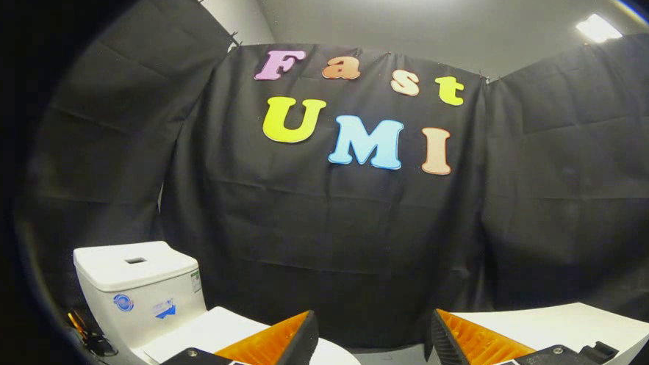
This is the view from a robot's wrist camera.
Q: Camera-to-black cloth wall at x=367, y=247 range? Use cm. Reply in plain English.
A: It's 109.4 centimeters away.
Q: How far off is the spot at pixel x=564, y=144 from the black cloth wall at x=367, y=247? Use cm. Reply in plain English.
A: approx 109.2 centimeters
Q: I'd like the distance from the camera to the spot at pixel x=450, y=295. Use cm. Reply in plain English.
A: Looks like 101.7 centimeters.
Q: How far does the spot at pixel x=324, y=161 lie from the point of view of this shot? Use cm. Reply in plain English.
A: Depth: 117.6 centimeters.
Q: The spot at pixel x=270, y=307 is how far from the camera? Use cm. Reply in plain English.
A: Close to 104.6 centimeters.
